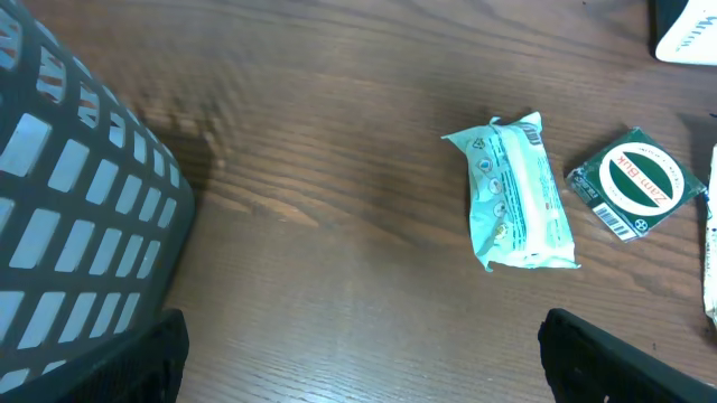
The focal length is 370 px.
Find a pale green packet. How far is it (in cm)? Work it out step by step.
Pixel: (521, 236)
Edges: (490, 121), (529, 268)
Size in pixels = sqrt((529 - 490)^2 + (268 - 121)^2) = 152 px
Physical size ≈ 11.1 cm
Depth = focal length * physical size / size in pixels = 370 * 11.1 / 152 = 27.0 cm
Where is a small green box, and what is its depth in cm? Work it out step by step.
Pixel: (631, 183)
Edges: (607, 147), (661, 218)
Size in pixels = sqrt((661 - 607)^2 + (218 - 147)^2) = 89 px
Physical size ≈ 6.1 cm
Depth = focal length * physical size / size in pixels = 370 * 6.1 / 89 = 25.4 cm
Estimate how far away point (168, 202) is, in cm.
25.5
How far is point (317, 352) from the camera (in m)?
0.272
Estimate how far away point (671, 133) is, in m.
0.295
